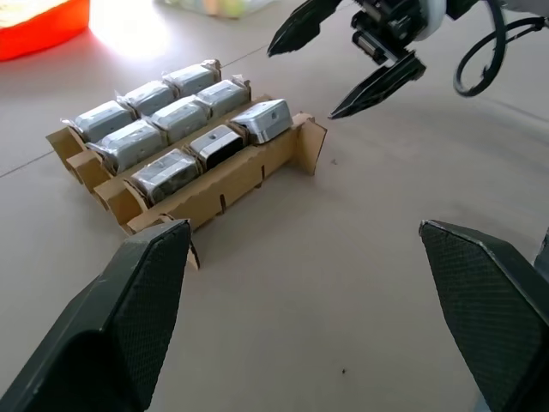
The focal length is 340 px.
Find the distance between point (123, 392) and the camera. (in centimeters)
6.4
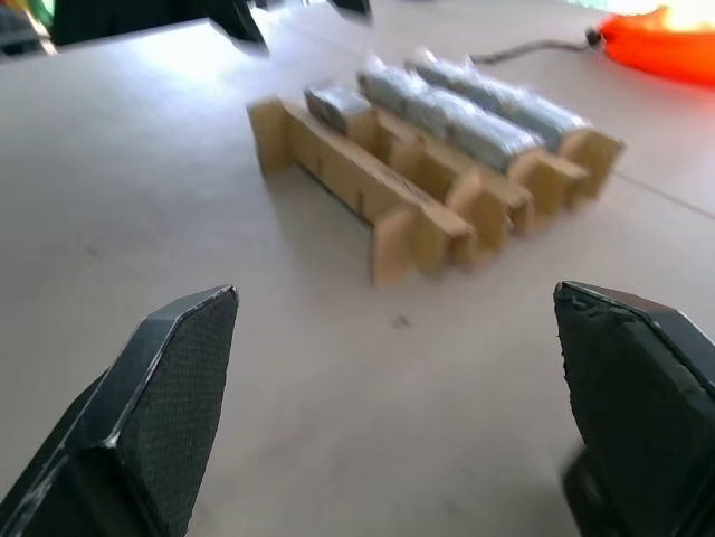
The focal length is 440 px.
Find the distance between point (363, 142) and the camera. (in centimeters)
27.4
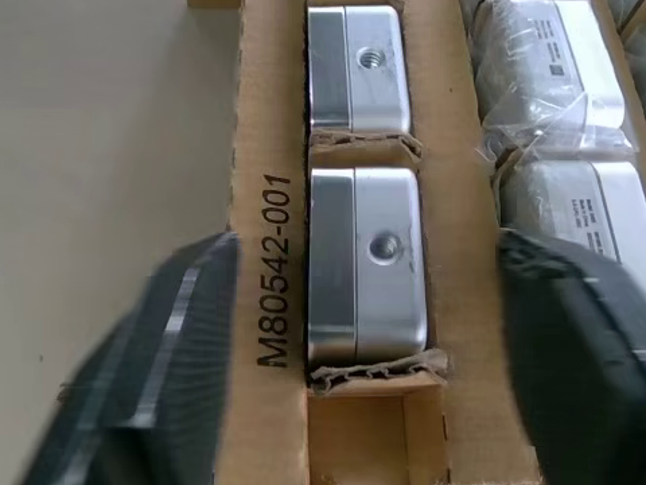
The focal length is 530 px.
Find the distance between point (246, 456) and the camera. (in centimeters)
10.0
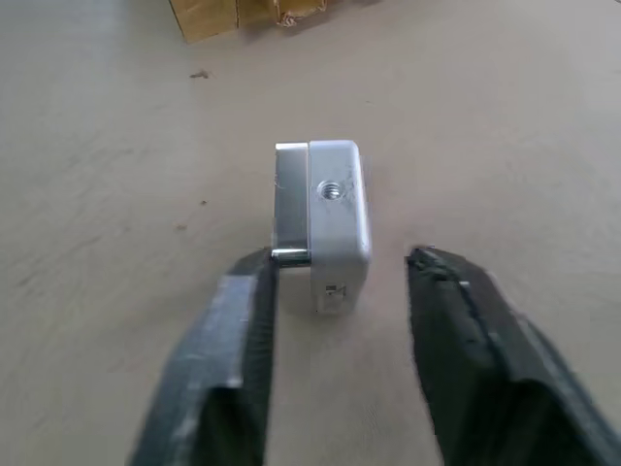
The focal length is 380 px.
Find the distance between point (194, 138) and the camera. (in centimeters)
16.1
